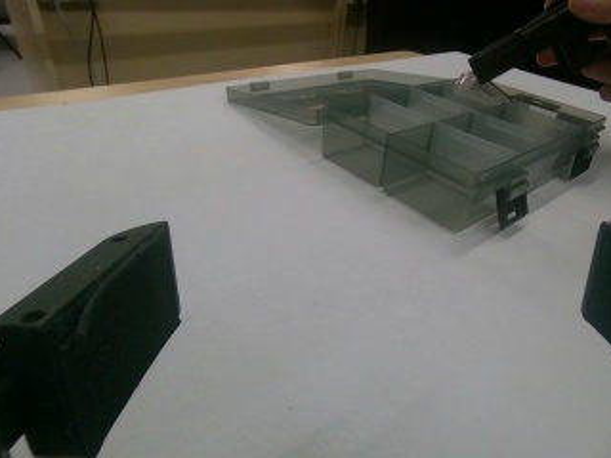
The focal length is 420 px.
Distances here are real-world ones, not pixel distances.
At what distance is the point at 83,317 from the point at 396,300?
0.15 m

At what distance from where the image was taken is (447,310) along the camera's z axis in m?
0.19

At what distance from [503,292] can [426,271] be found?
3.9 centimetres

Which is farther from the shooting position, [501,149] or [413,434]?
[501,149]

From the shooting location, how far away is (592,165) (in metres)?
0.34

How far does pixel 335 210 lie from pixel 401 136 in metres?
0.07

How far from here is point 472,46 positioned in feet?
3.81

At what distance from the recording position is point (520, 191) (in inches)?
9.44

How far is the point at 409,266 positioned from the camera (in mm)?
215

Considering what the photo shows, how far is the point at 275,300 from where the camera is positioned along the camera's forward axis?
0.19m

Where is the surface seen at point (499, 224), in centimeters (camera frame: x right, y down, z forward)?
(11.5, -0.3, 23.7)

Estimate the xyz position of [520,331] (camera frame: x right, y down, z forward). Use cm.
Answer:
(9.8, 4.7, 18.1)

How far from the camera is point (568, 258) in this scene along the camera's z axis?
228mm

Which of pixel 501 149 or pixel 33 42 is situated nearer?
pixel 501 149

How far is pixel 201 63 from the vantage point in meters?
1.60

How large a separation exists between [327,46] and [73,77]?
102.4cm

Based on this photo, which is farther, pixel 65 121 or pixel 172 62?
pixel 172 62

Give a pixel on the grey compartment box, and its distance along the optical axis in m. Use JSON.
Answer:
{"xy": [466, 144], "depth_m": 0.263}
